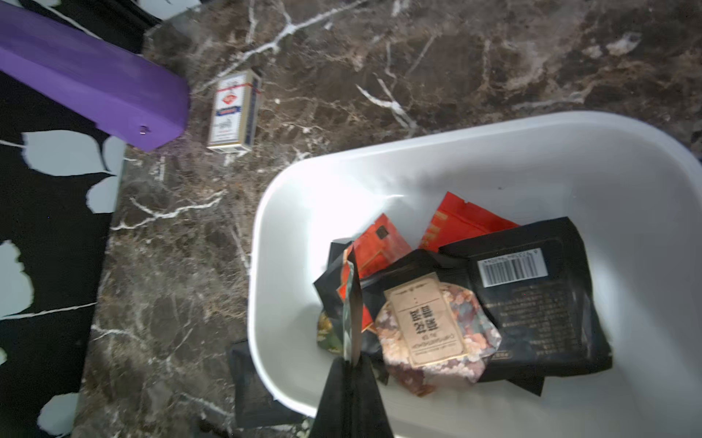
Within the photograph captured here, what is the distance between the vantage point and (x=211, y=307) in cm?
30.0

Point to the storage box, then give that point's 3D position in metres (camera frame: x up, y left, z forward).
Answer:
[494, 160], at (0.038, -0.092, 0.154)

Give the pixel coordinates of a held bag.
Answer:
[350, 303]

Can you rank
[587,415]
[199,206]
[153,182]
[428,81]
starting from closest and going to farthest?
[587,415]
[428,81]
[199,206]
[153,182]

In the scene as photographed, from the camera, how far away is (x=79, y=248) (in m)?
0.42

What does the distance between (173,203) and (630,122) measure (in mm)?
454

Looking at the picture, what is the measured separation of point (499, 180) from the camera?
17.5cm

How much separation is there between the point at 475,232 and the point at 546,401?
0.336 feet

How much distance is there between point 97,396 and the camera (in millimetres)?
387

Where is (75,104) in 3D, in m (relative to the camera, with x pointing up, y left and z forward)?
(0.135, 0.331, 0.298)

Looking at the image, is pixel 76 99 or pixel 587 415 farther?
pixel 76 99

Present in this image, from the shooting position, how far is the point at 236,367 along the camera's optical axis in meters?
0.27

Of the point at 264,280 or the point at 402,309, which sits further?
the point at 264,280

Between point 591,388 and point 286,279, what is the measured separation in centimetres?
21.4

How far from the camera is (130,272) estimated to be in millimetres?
386

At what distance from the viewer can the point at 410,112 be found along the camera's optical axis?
0.724ft

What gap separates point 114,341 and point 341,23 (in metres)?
0.53

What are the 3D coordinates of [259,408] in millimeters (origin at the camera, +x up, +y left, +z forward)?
(-175, 89, 249)

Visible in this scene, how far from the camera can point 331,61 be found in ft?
0.87
